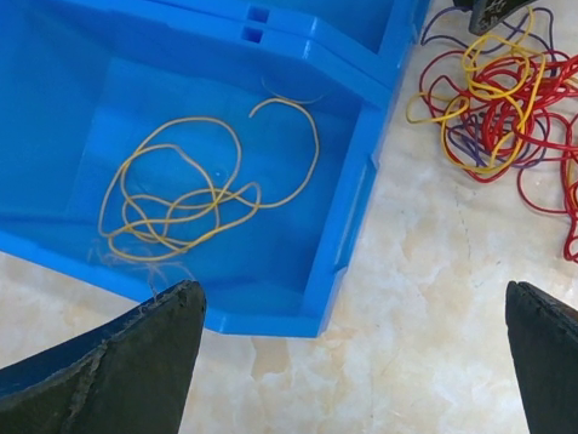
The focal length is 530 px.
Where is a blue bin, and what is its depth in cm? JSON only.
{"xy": [85, 62], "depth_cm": 37.0}
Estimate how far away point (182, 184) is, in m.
0.38
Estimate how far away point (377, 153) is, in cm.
32.1
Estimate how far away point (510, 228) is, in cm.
34.5
